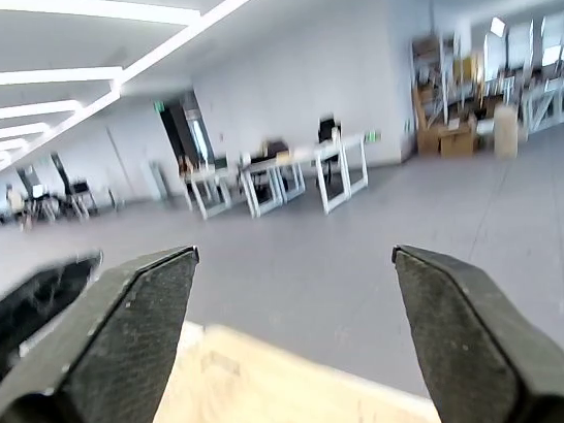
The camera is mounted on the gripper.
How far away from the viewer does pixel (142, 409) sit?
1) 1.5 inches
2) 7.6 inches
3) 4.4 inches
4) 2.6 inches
4
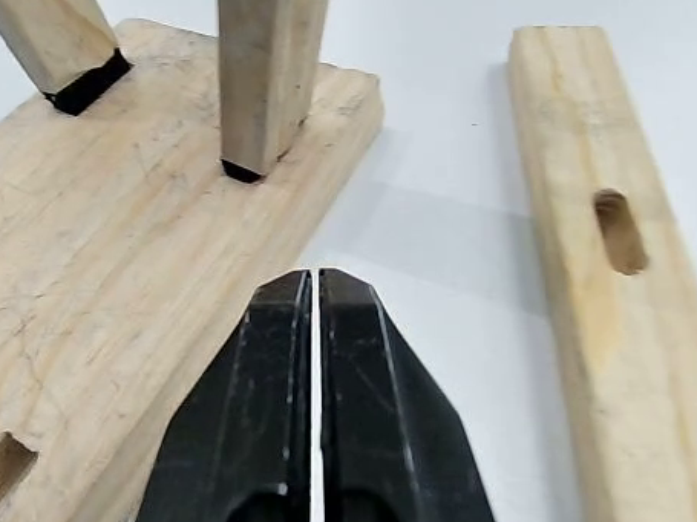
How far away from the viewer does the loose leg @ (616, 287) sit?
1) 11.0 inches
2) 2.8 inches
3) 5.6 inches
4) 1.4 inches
3
